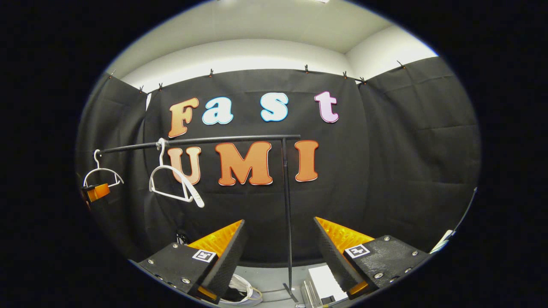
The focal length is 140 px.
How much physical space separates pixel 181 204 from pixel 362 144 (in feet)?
5.488

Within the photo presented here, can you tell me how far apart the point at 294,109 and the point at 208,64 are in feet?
3.436

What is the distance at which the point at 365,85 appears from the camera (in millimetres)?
1013

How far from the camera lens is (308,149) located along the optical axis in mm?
971

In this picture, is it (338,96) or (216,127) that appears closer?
(216,127)

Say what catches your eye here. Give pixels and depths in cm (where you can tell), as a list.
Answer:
- white box (325, 284)
- thin upright pole (287, 214): 47.6 cm

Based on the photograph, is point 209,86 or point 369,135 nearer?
point 209,86

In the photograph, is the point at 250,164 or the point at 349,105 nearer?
the point at 250,164

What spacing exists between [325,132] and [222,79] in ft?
3.304

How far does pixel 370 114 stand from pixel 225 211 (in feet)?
5.187

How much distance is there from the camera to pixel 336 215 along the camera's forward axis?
0.957 m

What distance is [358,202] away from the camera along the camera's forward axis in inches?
38.86

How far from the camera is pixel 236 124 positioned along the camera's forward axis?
3.060 feet

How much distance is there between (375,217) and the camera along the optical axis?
0.878 meters

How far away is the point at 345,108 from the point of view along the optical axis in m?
1.045

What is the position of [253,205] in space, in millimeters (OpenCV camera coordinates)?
(-158, 392, 902)

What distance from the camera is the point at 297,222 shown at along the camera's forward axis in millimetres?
928

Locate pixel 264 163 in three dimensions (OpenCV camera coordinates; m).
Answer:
(-0.076, 0.049, 0.921)
